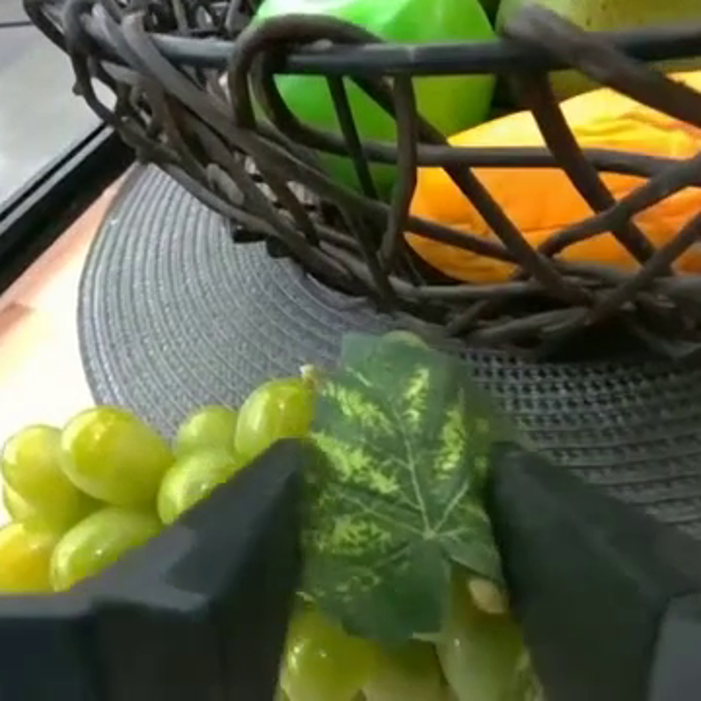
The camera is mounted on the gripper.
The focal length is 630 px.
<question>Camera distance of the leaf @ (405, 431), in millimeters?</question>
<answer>100</answer>
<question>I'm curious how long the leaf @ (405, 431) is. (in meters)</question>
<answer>0.048</answer>
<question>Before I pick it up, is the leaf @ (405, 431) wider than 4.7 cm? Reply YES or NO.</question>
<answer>NO</answer>
